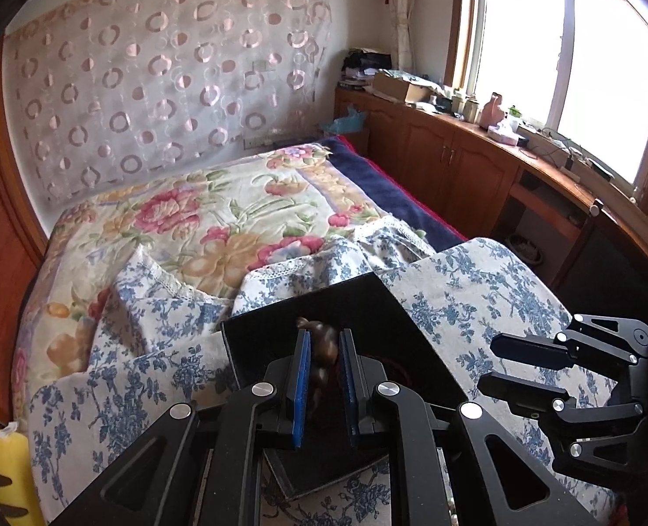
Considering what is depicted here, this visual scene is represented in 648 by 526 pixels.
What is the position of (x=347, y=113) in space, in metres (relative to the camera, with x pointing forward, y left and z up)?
(1.819, -0.176, 1.141)

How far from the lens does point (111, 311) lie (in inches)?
19.16

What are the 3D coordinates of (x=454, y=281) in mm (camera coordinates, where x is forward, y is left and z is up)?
(290, -154, -21)

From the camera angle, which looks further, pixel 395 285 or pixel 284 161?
pixel 284 161

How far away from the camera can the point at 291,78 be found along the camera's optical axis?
5.208 ft

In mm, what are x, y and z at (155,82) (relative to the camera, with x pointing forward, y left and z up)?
(1157, 1055, 1145)

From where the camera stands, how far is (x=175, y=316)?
19.36 inches

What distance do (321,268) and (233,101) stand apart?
1579mm

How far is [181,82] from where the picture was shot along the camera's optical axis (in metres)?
1.258

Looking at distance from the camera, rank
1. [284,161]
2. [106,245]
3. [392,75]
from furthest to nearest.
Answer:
[392,75] → [284,161] → [106,245]

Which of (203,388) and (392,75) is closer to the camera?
(203,388)

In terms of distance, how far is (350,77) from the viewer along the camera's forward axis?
5.562 feet

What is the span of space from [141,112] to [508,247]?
93.73 inches

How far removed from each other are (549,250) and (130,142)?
106.56 inches

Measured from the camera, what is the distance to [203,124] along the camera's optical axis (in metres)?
1.534

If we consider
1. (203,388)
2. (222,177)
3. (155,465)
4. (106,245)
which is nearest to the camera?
(155,465)

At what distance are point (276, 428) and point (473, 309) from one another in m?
0.267

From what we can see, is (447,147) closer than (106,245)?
No

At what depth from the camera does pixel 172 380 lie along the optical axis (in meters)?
0.189

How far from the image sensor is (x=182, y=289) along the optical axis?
0.571m

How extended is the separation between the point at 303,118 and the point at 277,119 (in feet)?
0.670

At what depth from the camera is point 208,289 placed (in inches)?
23.74

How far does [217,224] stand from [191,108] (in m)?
1.221
